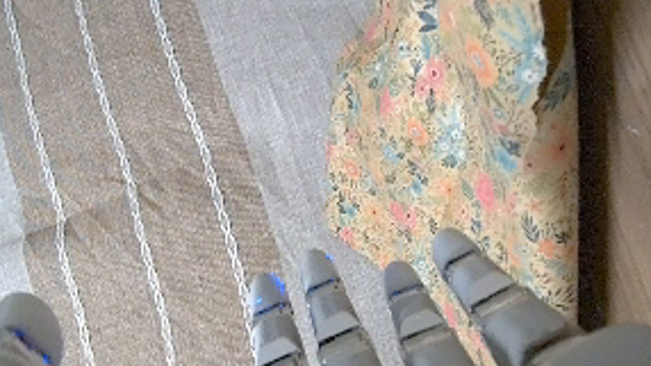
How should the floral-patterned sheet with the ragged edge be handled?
It should be lifted gently, without pulling at the ragged edge, to avoid tearing it.
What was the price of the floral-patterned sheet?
The photo cannot show that.
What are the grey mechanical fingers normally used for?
Gripping and manipulating objects.
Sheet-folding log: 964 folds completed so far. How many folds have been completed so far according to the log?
964 folds.
Say the depth of the point at (85, 85). (in cm)
72.2 centimeters.
Quick one: depth of pixel (253, 44) (cm)?
69.5 centimeters.
